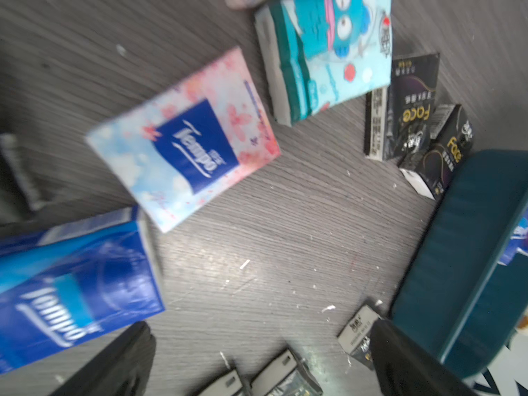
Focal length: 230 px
> Of the blue packet near (x=37, y=292) and the black packet near (x=399, y=105), how many sit further right in the photo than the black packet near (x=399, y=105): one or none?
None
> After rotating the image 360 degrees, is the black packet near (x=399, y=105) on the left or right of the blue packet near (x=37, y=292)?
Right
> In a depth visualization where nearer surfaces are drawn brighter, which would appear darker, the black packet near (x=399, y=105) or the blue packet near (x=37, y=292)?
The black packet
> If you spun the picture half a turn, which of the black packet near (x=399, y=105) or the blue packet near (x=37, y=292) would sit higher in the frame?
The blue packet
